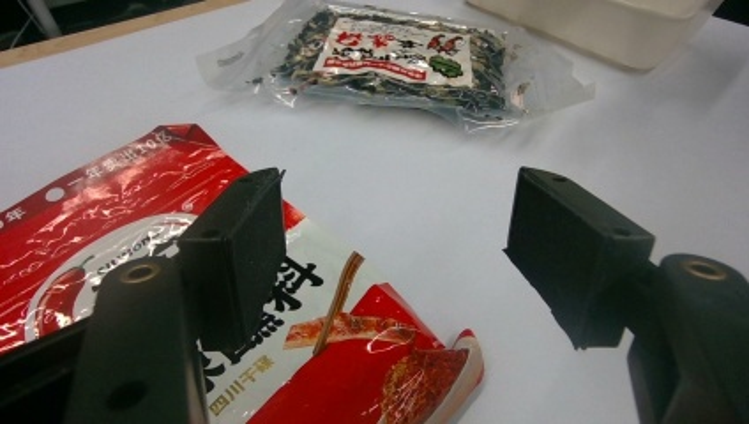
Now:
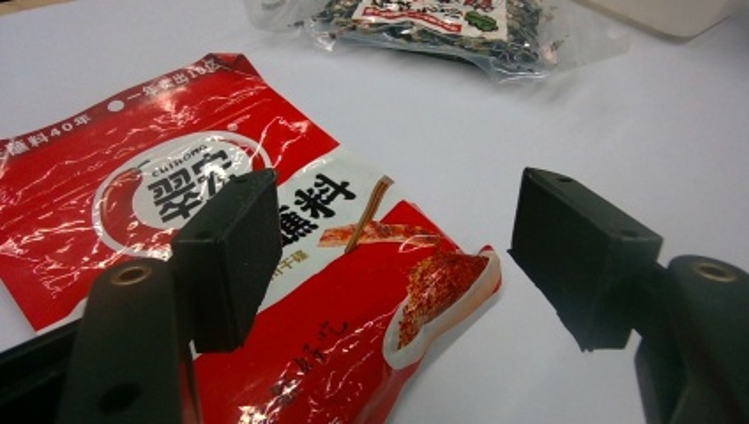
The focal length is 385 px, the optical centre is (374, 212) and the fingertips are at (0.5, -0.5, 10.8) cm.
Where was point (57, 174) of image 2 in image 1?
out of view
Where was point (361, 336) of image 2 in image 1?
out of view
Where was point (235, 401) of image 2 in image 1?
out of view
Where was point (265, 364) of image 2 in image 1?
out of view
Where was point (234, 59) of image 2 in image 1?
[186, 129]
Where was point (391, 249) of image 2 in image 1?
[363, 348]
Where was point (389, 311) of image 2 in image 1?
out of view
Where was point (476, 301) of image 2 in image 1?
[458, 398]
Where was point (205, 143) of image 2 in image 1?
[157, 229]
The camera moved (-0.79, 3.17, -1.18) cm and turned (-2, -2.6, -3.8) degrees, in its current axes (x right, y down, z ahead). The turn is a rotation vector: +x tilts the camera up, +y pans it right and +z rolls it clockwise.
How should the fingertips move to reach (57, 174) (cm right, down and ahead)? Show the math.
Same point in image 1: out of view, so can't triangulate
Estimated depth ≈ 17.9 cm
Right of the camera ≈ -14.9 cm
Down from the camera ≈ -1.8 cm
From the fingertips = (right, down, depth) - fingertips = (-14.9, -1.8, 17.9) - (0.5, -0.5, 10.8) = (-15.4, -1.3, 7.1) cm
If I closed now, would that point be between the fingertips? no
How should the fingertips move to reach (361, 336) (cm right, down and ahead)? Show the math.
Same point in image 1: out of view, so can't triangulate
Estimated depth ≈ 13.1 cm
Right of the camera = (x - centre x) × depth / focal length = (361 - 374) × 13.1 / 385 = -0.4 cm
Down from the camera = (y - centre y) × depth / focal length = (336 - 212) × 13.1 / 385 = 4.2 cm
From the fingertips = (right, down, depth) - fingertips = (-0.4, 4.2, 13.1) - (0.5, -0.5, 10.8) = (-0.9, 4.7, 2.3) cm
If I closed now, would that point be between the fingertips? no
